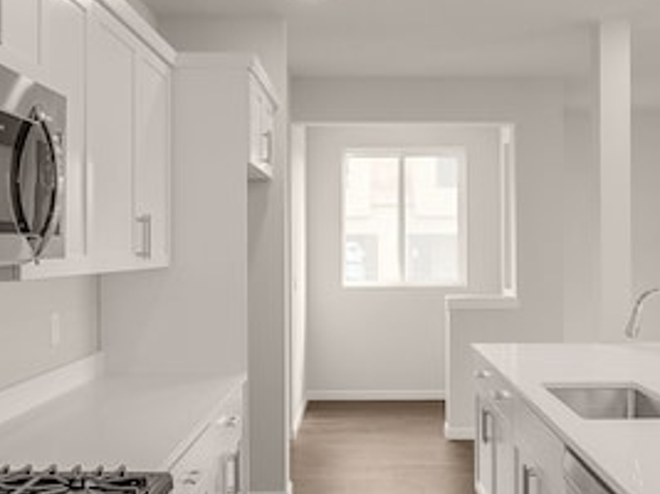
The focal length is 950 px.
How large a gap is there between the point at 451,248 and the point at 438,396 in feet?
4.62

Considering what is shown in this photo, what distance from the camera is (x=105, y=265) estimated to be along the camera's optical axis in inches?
114

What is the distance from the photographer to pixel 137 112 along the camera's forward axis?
334cm

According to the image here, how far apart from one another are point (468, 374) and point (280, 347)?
7.37 feet

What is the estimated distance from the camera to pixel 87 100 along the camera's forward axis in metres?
2.79

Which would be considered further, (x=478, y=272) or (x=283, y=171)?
(x=478, y=272)

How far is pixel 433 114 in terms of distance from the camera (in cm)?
705

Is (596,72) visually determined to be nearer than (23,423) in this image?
No

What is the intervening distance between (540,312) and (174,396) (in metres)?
4.19

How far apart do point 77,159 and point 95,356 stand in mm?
1258

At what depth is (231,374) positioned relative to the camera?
3.76 metres

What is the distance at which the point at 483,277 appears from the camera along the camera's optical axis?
8856mm

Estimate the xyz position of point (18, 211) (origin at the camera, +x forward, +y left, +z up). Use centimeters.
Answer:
(194, 63, 7)

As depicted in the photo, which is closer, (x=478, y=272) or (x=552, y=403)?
(x=552, y=403)

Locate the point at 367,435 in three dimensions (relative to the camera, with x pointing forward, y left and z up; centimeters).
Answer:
(700, -28, -141)

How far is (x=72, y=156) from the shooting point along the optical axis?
2.62 meters

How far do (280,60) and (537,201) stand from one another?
247cm

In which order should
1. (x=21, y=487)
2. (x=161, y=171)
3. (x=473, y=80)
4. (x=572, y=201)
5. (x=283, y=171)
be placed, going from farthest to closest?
1. (x=572, y=201)
2. (x=473, y=80)
3. (x=283, y=171)
4. (x=161, y=171)
5. (x=21, y=487)

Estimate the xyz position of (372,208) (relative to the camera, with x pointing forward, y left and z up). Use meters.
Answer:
(8.98, -0.40, 0.35)

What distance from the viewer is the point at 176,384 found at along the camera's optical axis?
3.52m

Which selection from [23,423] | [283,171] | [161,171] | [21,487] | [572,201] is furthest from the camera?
[572,201]

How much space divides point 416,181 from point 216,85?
17.1 ft

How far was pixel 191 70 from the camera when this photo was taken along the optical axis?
12.9 feet
